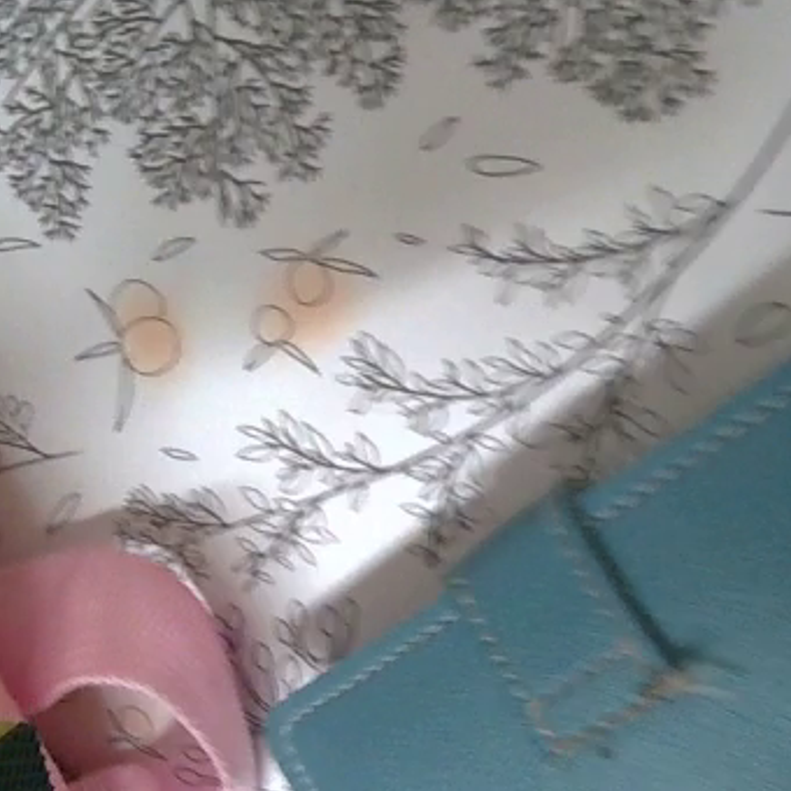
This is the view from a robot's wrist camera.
To bring the camera into contact with one of the strap at (115,775) or the notebook at (731,717), which needs less travel?
Options: the strap | the notebook
the notebook

Which way, left or right in the camera's view, would the notebook at (731,717) move if kicked on the side turned toward the strap at (115,775)?
Options: right | left
right

To move the strap at (115,775) farther from the middle of the picture, which way would it have to go, right or left?
Options: left | right
left

